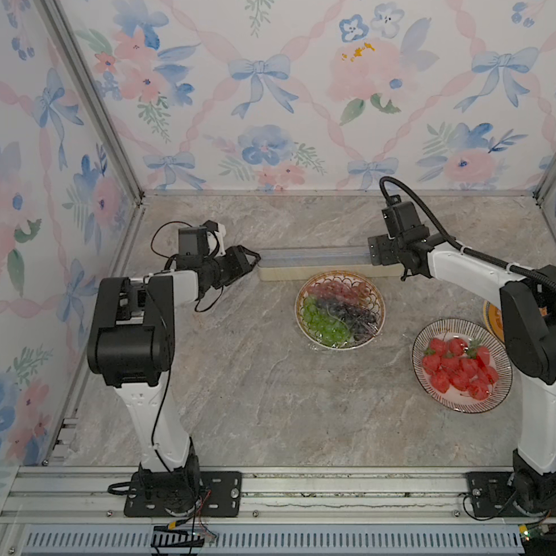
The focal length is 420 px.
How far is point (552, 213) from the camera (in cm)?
123.4
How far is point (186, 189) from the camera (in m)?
1.26
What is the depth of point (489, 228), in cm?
116.0
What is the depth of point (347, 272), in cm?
100.9
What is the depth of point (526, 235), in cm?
114.6
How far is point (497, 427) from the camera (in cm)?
83.6
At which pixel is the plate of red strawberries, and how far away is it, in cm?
(462, 365), 87.1 cm
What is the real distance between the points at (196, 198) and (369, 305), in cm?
59.2
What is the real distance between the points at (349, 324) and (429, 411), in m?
0.23
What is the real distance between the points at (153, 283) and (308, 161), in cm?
71.4
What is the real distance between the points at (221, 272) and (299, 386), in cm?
28.9
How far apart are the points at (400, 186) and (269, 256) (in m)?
0.39
